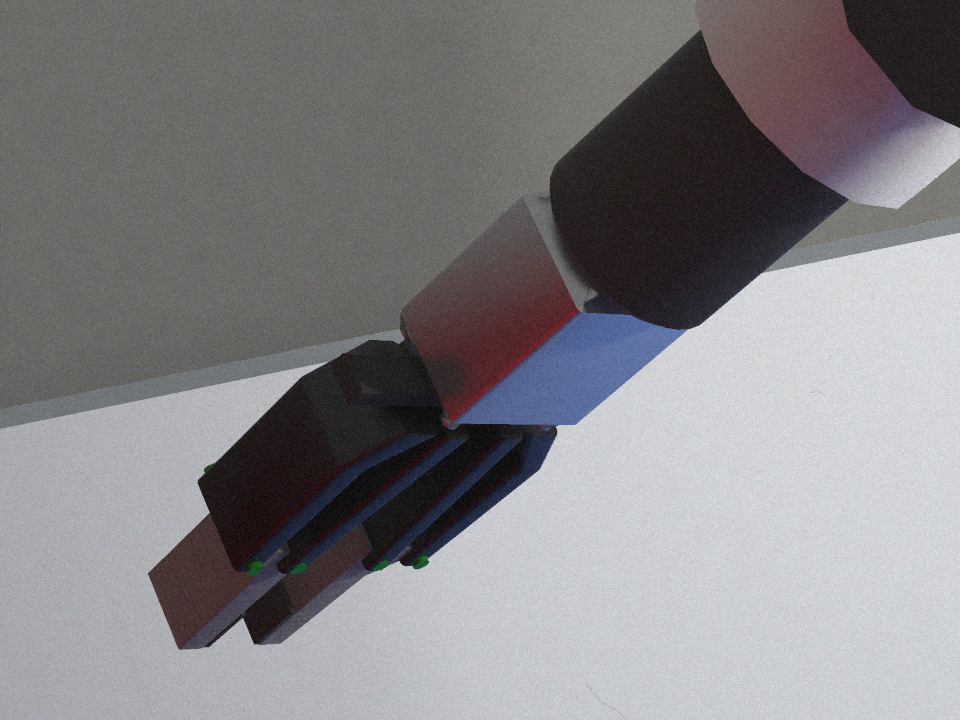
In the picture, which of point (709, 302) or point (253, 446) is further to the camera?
point (253, 446)

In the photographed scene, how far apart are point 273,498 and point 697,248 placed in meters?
0.132

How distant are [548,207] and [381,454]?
7.4 centimetres

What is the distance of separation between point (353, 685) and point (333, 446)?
0.457m

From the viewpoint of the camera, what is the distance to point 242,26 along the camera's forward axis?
290.5 cm

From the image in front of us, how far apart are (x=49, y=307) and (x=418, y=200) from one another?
1.232ft

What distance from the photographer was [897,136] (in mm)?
659

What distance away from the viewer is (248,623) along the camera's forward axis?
2.710 feet

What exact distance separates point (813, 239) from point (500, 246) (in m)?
2.472

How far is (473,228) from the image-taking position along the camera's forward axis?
3043 millimetres

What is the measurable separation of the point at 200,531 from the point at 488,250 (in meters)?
0.125

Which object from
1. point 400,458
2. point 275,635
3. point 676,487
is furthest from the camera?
point 676,487

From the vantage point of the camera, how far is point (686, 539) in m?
1.243

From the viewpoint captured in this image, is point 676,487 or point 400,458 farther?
point 676,487

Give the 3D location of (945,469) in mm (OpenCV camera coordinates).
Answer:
(196, 46, 1296)

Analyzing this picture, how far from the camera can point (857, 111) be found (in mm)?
654

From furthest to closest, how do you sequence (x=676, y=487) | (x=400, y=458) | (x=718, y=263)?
(x=676, y=487) > (x=400, y=458) > (x=718, y=263)

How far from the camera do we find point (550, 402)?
0.748 metres

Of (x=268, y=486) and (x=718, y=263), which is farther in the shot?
(x=268, y=486)

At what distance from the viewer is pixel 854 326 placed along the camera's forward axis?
4.113 feet

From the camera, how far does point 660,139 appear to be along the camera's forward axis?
0.689m

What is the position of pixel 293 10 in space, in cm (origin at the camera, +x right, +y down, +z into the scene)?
(-17.7, -33.1, 291.7)

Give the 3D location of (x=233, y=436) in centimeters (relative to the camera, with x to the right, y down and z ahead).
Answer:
(-9.1, 2.8, 113.3)
